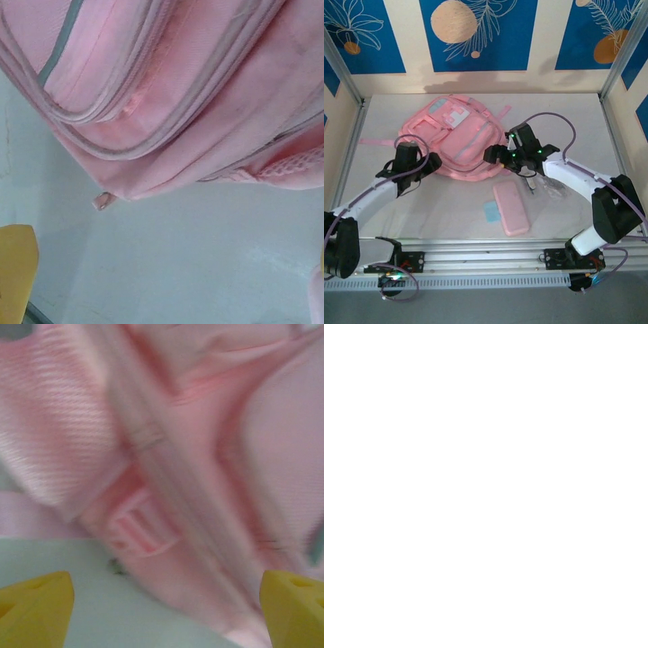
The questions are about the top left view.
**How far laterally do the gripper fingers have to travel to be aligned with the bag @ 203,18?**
right by 1.1 centimeters

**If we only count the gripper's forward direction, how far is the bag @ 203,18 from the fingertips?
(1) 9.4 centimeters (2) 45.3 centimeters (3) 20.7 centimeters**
1

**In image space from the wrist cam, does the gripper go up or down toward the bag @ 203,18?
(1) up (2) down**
1

